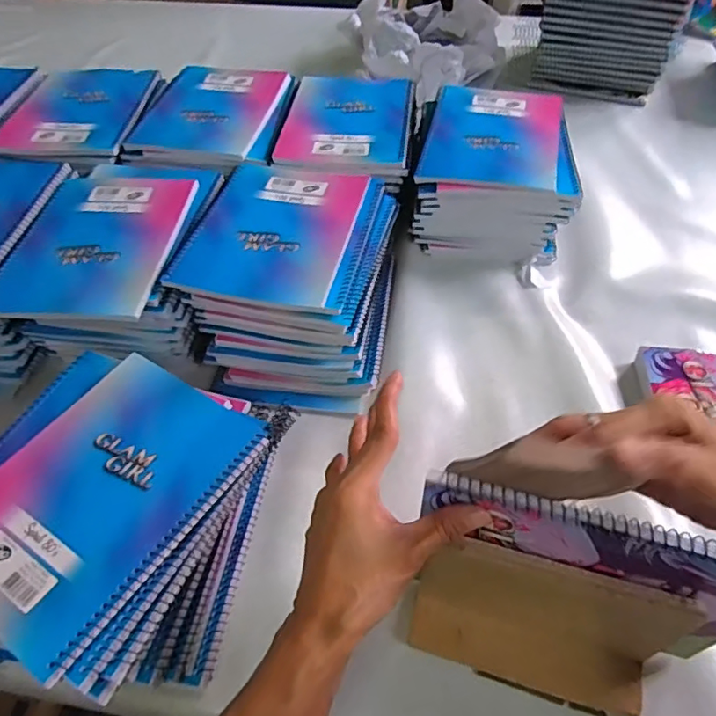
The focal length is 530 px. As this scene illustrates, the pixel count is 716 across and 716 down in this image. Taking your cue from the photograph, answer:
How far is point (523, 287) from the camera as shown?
2.023 ft

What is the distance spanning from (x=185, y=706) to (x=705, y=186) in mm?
839

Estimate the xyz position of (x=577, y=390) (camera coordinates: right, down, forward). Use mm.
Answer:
(217, 32, 525)

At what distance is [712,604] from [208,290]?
424mm

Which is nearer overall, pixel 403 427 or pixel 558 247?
pixel 403 427

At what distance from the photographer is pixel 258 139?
617 millimetres

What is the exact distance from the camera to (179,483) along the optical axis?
38.0 centimetres

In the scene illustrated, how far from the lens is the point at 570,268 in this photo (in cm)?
62.7

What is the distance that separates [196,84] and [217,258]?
36.8 centimetres

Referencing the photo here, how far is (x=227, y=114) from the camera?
2.154ft

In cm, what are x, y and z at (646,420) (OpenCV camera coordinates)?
(15.9, 3.5, 29.3)

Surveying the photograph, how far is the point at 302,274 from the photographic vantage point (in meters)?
0.478

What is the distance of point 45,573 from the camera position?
338 millimetres

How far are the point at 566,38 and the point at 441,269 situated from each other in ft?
1.697

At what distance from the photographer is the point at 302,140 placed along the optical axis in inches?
24.33

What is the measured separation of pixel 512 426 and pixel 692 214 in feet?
1.426

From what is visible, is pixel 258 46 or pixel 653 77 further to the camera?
pixel 258 46

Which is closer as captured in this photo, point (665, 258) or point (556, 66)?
point (665, 258)

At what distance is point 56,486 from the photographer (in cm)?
37.5

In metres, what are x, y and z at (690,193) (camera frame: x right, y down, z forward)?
(0.450, -0.221, 0.718)

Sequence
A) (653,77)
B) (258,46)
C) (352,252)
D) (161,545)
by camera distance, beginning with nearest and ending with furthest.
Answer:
1. (161,545)
2. (352,252)
3. (653,77)
4. (258,46)

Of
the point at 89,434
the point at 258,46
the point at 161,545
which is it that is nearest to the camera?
the point at 161,545

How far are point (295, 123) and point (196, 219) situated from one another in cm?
20.4
